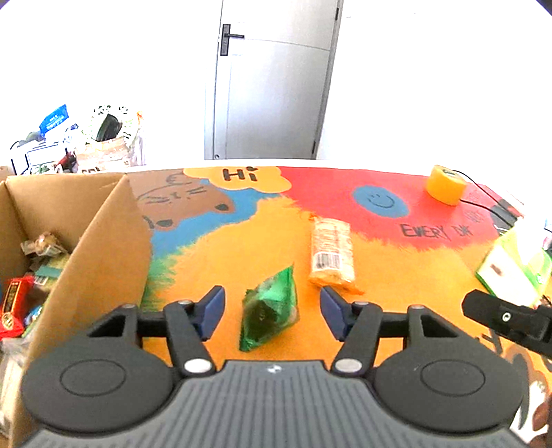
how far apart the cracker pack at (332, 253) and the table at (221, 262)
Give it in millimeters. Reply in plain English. Around 105 mm.
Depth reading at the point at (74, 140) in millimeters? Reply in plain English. Roughly 1116 mm.
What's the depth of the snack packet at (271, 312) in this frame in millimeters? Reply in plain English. About 160 mm from the camera.
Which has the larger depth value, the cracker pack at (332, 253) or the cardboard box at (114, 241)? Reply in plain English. The cracker pack, it's more distant.
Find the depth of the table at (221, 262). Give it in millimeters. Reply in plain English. Estimated at 241 mm.
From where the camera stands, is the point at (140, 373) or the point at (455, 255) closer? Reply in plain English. The nearer one is the point at (140, 373).
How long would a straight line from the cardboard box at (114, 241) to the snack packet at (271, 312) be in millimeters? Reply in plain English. 109 mm
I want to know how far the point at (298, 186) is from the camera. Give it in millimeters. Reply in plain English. About 371 mm from the camera.
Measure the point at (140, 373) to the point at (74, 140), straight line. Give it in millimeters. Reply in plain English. I get 1678 mm.
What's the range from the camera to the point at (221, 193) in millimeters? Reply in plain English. Estimated at 335 mm.
